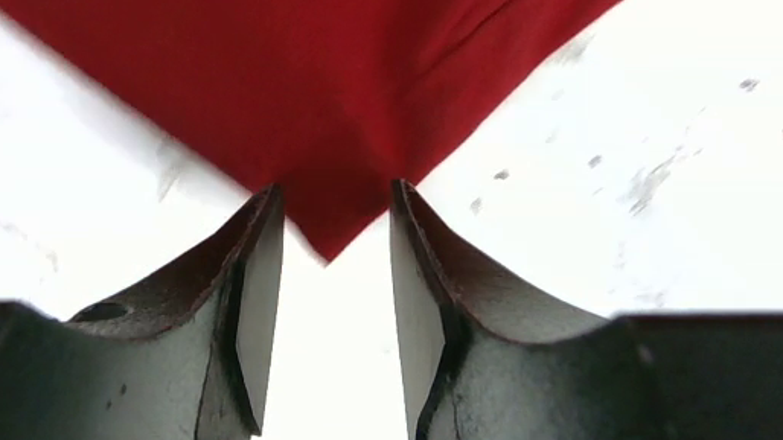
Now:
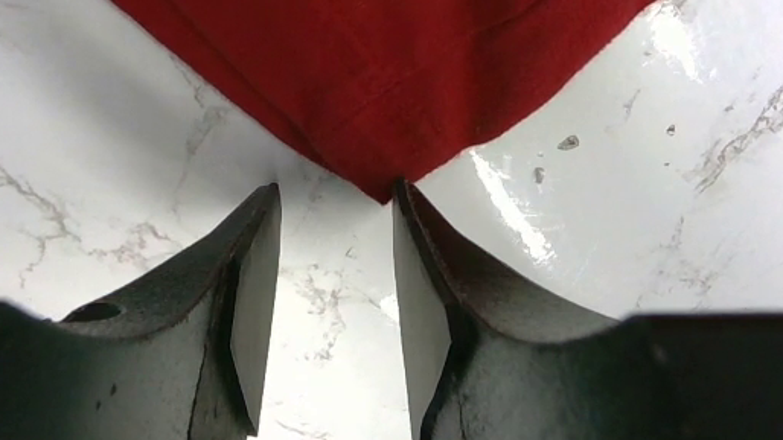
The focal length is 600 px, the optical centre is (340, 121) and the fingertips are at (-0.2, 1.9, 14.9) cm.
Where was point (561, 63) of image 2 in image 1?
[470, 110]
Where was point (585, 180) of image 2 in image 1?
[522, 209]
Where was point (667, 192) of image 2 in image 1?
[604, 216]
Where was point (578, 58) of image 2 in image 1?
[485, 106]
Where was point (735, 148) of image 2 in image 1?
[659, 174]
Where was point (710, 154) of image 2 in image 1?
[637, 180]
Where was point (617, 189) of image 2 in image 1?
[554, 216]
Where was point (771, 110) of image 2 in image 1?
[684, 141]
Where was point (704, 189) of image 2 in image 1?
[638, 211]
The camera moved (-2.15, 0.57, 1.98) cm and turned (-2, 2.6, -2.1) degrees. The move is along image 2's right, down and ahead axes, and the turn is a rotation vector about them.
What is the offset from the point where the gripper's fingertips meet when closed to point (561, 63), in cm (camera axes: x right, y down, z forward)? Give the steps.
In image 1: (470, 110)
Lens distortion: small
With the camera's turn undone = (470, 110) rotated by (2, -2.6, 2.1) degrees = (443, 93)
Shift in x = 443 − 561 = -118 px
Pixels from centre = 443 − 340 = 103 px
Depth = (focal length × move right − pixels from centre × move ahead) ÷ shift = (600 × (-2.15) − 103 × 1.98) ÷ (-118) = (-1290 − 203.94) ÷ (-118) = -1493.94 ÷ (-118) = 12.7 cm
Right of the camera = (x − centre x) × depth ÷ focal length = (561 − 340) × 12.7 ÷ 600 = 4.7 cm
Down from the camera = (y − centre y) × depth ÷ focal length = (63 − 121) × 12.7 ÷ 600 = -1.2 cm
Offset = (right, down, depth) − fingertips = (4.7, -1.2, 12.7) − (-0.2, 1.9, 14.9) = (4.9, -3.1, -2.2) cm
If I closed now, would that point be between the fingertips? no
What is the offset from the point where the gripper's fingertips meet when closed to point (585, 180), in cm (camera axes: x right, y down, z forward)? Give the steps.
In image 1: (522, 209)
Lens distortion: small
With the camera's turn undone = (522, 209) rotated by (2, -2.6, 2.1) degrees = (489, 193)
Shift in x = 489 − 585 = -96 px
Pixels from centre = 489 − 340 = 149 px
Depth = (focal length × move right − pixels from centre × move ahead) ÷ shift = (600 × (-2.15) − 149 × 1.98) ÷ (-96) = (-1290 − 295.02) ÷ (-96) = -1585.02 ÷ (-96) = 16.5 cm
Right of the camera = (x − centre x) × depth ÷ focal length = (585 − 340) × 16.5 ÷ 600 = 6.7 cm
Down from the camera = (y − centre y) × depth ÷ focal length = (180 − 121) × 16.5 ÷ 600 = 1.6 cm
Offset = (right, down, depth) − fingertips = (6.7, 1.6, 16.5) − (-0.2, 1.9, 14.9) = (6.9, -0.3, 1.6) cm
If I closed now, would that point be between the fingertips? no
